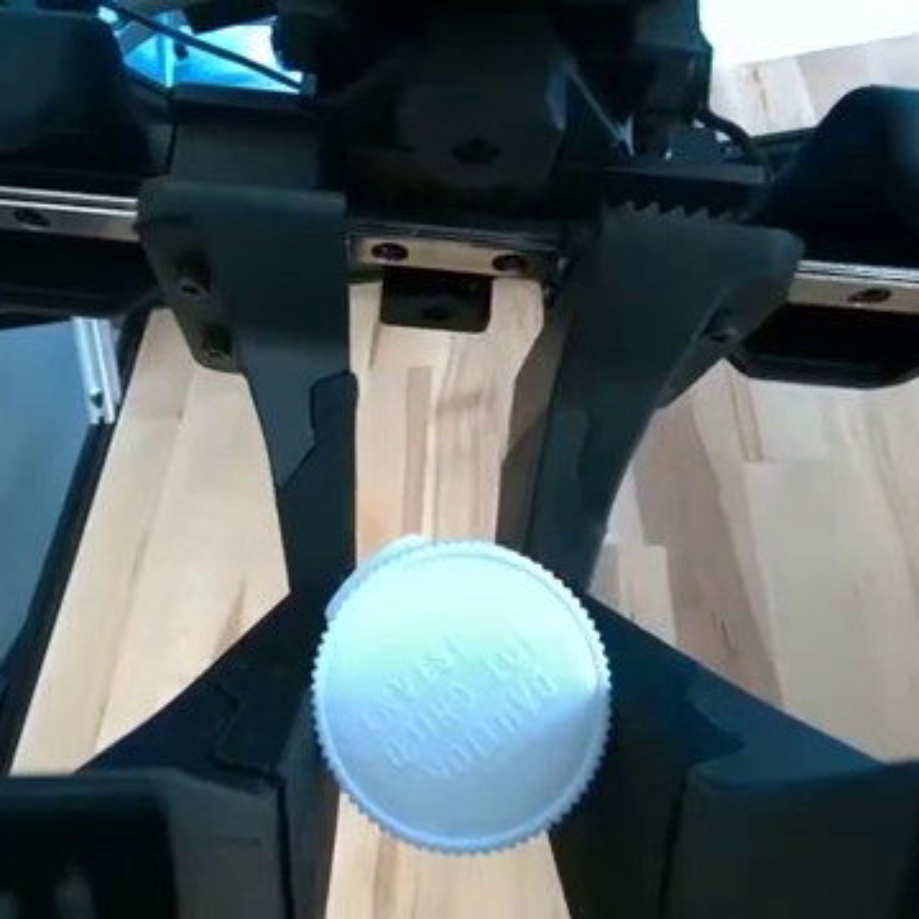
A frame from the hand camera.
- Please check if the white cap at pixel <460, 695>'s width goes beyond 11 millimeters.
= Yes
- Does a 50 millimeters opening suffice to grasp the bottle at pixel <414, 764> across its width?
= Yes
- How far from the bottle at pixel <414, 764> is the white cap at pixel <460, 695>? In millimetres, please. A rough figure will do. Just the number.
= 7
